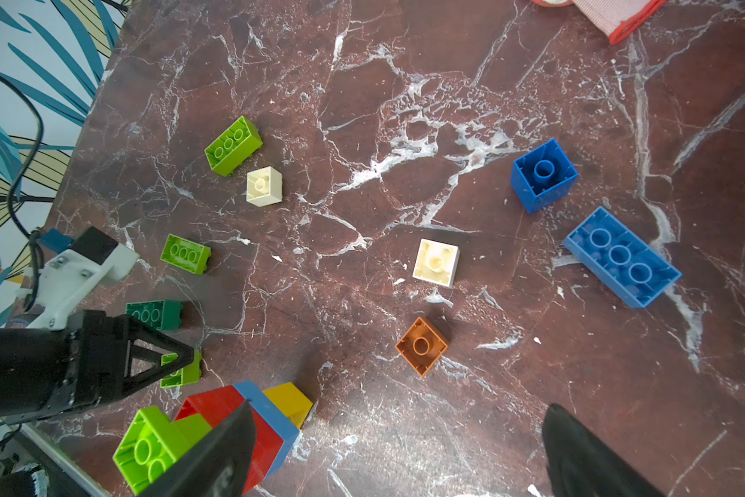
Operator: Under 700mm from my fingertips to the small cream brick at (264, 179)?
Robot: yes
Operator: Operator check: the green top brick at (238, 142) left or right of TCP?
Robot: left
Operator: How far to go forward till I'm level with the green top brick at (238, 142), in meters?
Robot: 0.298
